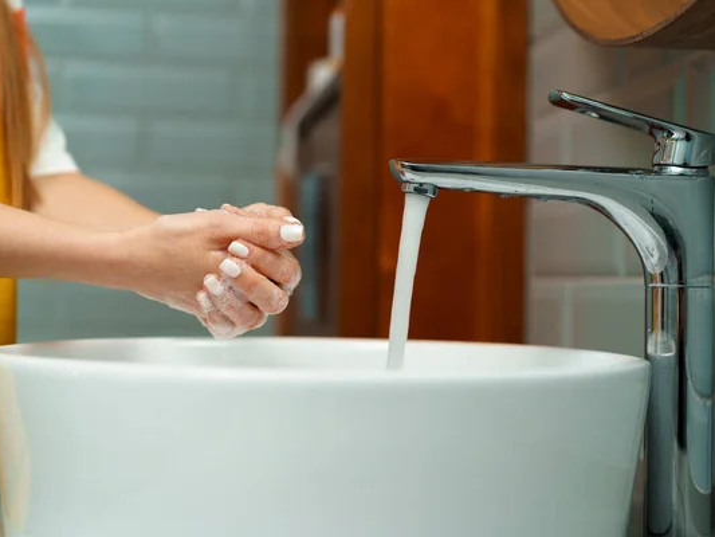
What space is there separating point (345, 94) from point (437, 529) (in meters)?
0.78

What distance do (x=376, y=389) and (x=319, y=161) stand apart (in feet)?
3.89

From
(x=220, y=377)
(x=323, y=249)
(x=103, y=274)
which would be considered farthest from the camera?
(x=323, y=249)

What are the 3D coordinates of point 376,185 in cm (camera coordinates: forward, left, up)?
(107, -2, 10)

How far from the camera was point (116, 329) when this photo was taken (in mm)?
1549

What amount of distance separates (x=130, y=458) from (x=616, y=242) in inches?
18.3

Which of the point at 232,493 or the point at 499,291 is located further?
the point at 499,291

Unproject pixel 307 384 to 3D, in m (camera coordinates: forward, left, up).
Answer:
(0.38, 0.02, -0.05)

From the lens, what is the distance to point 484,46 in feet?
3.26

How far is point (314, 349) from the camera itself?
67 centimetres

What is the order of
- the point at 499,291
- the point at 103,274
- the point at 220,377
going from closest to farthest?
the point at 220,377, the point at 103,274, the point at 499,291

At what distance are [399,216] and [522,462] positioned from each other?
2.13 feet

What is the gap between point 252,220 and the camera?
0.50 metres

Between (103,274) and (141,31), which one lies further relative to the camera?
(141,31)

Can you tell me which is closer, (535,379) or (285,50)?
(535,379)

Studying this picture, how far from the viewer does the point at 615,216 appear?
0.52 metres

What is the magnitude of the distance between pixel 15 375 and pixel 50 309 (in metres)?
1.13

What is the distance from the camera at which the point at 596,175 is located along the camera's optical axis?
50 cm

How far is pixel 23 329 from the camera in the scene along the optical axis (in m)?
1.50

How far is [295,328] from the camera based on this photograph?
1.75m

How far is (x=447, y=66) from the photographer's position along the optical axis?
1009 millimetres

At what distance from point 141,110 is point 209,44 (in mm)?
173

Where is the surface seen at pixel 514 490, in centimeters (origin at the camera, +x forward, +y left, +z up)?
(40, -7, -10)
